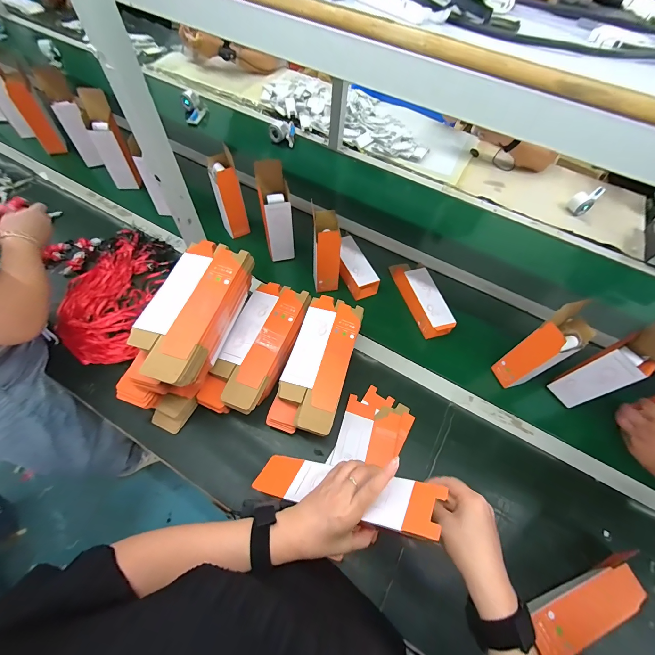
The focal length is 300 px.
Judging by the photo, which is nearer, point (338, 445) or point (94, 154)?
point (338, 445)

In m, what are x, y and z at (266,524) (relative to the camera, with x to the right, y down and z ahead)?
(-0.068, 0.224, 0.346)

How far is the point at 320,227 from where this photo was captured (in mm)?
694

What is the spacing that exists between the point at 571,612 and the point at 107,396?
0.893 meters

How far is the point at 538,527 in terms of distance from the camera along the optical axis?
562 millimetres

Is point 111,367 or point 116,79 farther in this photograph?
point 111,367

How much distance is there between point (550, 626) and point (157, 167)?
3.389ft

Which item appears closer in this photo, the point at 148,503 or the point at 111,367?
the point at 111,367

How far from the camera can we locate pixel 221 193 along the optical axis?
2.523 ft

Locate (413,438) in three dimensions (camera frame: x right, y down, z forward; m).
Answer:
(0.183, 0.232, 0.633)

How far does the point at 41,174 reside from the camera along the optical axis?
1.017 meters

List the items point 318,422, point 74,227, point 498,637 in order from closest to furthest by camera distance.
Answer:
1. point 498,637
2. point 318,422
3. point 74,227

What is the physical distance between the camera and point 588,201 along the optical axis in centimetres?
101.3

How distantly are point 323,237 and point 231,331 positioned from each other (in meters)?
0.277

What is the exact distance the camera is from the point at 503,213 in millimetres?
1023

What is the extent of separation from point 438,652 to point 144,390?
24.74 inches

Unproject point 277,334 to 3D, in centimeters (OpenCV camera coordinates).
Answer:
(-10.2, 1.3, 62.5)

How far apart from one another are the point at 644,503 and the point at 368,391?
557 millimetres

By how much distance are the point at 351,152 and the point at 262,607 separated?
1301mm

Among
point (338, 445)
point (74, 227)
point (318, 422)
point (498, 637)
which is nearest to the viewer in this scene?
point (498, 637)

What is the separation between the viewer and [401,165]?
3.742ft

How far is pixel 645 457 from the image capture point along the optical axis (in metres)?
0.553

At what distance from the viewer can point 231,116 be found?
1.605 metres
